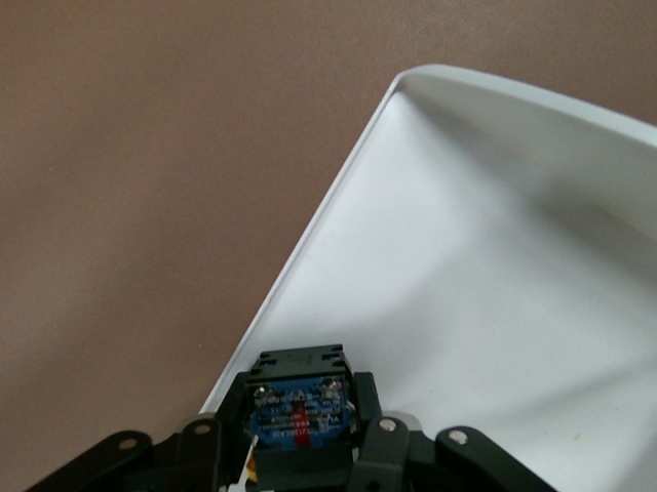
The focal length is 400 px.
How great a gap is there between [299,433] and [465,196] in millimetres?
140

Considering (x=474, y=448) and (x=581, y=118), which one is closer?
(x=474, y=448)

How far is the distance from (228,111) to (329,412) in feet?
0.580

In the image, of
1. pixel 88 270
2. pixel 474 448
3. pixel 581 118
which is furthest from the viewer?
pixel 88 270

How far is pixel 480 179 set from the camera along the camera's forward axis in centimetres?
20.1

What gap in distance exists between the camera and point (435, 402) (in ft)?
0.669

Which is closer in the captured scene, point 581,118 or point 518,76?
point 581,118

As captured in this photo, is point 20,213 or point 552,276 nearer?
point 552,276

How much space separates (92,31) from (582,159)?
26.4cm

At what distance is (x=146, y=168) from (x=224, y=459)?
0.181 meters

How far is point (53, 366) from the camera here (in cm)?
25.1

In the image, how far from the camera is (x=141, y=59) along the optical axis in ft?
0.746

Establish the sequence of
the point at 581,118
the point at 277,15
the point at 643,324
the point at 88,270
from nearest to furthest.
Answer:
the point at 581,118, the point at 643,324, the point at 277,15, the point at 88,270

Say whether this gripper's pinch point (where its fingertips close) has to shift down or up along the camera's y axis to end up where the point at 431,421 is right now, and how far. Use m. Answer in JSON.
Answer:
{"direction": "down", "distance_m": 0.029}

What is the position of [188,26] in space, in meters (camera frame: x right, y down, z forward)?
(-0.081, -0.127, 0.224)

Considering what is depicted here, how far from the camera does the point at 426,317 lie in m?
0.208

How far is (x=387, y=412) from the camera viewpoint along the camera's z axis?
0.650 feet

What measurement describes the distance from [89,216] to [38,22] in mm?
114

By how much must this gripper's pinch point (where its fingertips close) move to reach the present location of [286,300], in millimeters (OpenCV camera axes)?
(-12, -32, 46)

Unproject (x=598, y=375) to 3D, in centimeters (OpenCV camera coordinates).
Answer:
(13.1, 6.3, 19.2)

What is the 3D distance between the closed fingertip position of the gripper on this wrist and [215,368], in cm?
10.6

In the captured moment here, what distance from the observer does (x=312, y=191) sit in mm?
234

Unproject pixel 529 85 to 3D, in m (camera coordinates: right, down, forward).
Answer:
(0.110, -0.090, 0.219)

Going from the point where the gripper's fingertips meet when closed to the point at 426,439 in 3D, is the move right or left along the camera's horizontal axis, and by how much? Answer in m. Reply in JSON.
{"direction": "right", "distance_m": 0.039}

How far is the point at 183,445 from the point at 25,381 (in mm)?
215

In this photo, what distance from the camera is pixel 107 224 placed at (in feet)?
0.785

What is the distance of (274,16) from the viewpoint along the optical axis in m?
0.223
